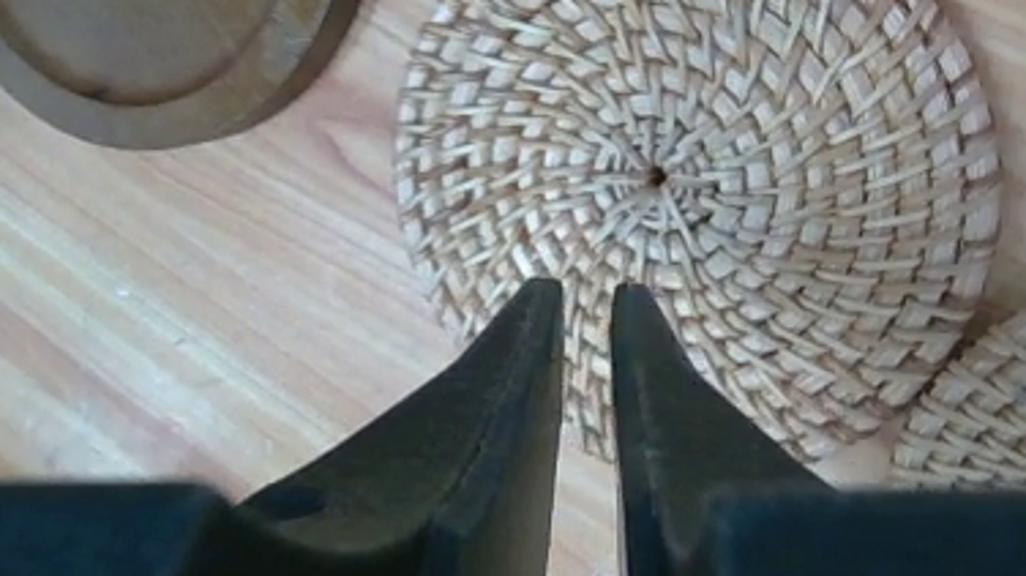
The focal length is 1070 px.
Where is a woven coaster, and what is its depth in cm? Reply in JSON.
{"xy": [683, 88], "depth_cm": 17.6}
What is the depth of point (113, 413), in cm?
24.2
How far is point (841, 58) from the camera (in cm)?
16.7
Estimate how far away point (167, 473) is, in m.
0.24
